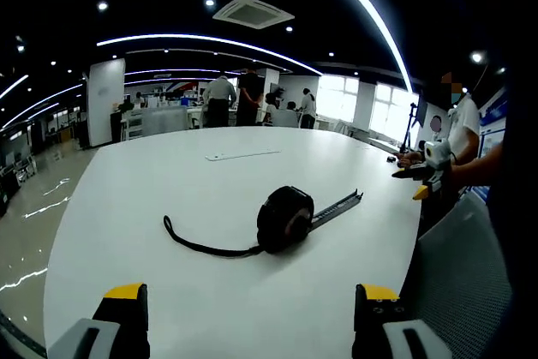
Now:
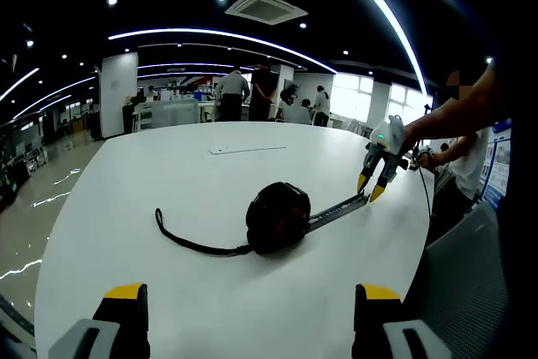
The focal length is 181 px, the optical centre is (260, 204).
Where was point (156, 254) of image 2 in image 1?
[169, 260]
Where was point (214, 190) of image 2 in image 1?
[217, 196]
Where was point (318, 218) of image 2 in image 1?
[318, 218]
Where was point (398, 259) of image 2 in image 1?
[394, 251]
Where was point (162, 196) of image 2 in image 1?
[166, 204]
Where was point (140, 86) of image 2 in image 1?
[126, 93]
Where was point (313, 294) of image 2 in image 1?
[322, 286]
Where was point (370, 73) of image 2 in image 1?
[356, 73]
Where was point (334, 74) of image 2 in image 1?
[320, 76]
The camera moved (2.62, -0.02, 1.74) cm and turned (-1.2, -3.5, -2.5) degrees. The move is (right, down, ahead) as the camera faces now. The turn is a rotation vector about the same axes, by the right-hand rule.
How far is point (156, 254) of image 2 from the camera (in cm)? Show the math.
Match in image 1: (169, 260)
Lens distortion: too large to triangulate
Estimated depth ≈ 20.5 cm
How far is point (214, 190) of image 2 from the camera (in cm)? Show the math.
Match in image 1: (217, 196)
Lens distortion: small
Without the rotation = (217, 196) rotated by (1.2, 3.5, 2.5) degrees = (229, 191)
Parallax in x = 229 - 214 = 15 px
Pixels from centre = 229 - 260 = -31 px
Depth = (focal length * move right - pixels from centre * move ahead) / parallax = (181 * 2.62 - (-31) * 1.74) / 15 = (474.22 - (-53.94)) / 15 = 528.16 / 15 = 35.2 cm
